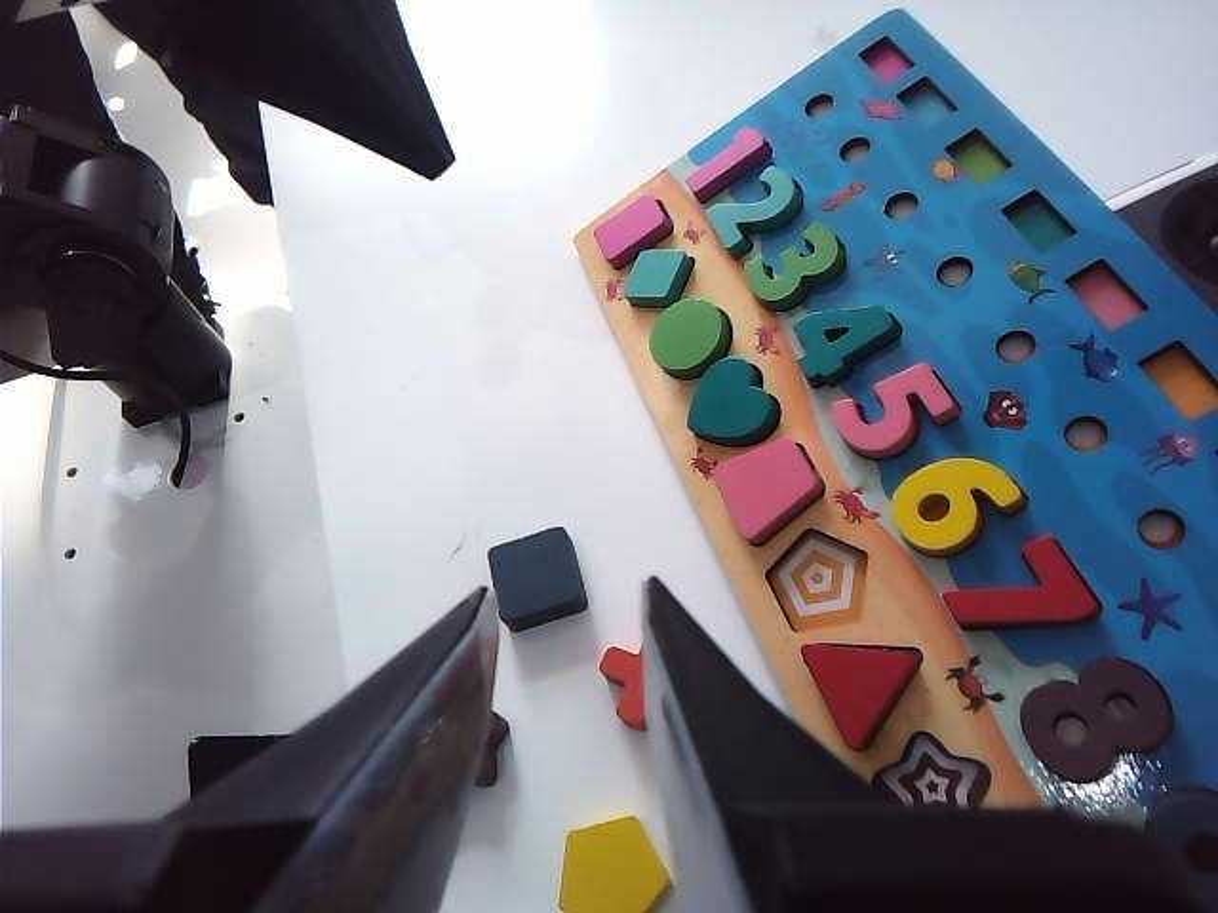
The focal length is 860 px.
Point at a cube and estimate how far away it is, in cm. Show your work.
Location: (535, 577)
Endpoints: (523, 538), (549, 621)
Apparent span = sqrt((549 - 523)^2 + (621 - 538)^2) = 87 px
Actual span: about 3.4 cm
Depth = focal length * actual span / apparent span = 860 * 3.4 / 87 = 33.6 cm
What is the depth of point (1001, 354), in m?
0.303
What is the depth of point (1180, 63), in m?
0.368
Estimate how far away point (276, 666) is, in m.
0.386
